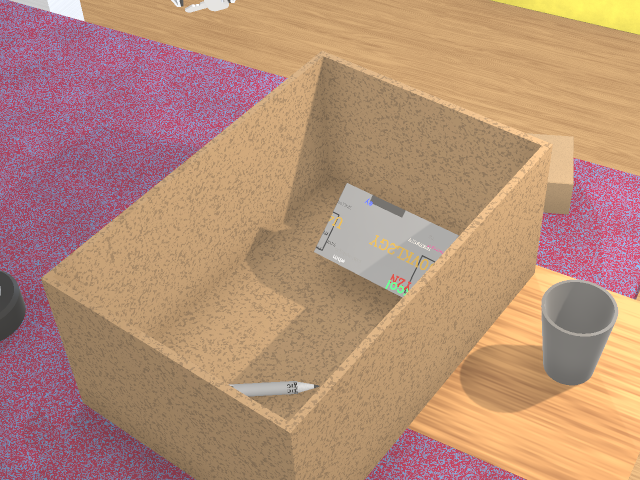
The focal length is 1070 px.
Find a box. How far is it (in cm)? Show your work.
Position in the image: (381, 241)
Edge pixels: (369, 279), (403, 209)
Span in pixels = sqrt((403 - 369)^2 + (279 - 209)^2) = 78 px
Actual span ≈ 7.4 cm
Depth = focal length * actual span / span in pixels = 1070 * 7.4 / 78 = 101.5 cm
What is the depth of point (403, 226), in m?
1.010
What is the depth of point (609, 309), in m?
0.949
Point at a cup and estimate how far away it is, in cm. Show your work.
Position in the image: (575, 316)
Edge pixels: (579, 280), (579, 383)
Span in pixels = 383 - 280 = 103 px
Actual span ≈ 9.5 cm
Depth = focal length * actual span / span in pixels = 1070 * 9.5 / 103 = 98.7 cm
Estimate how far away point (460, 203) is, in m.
1.076
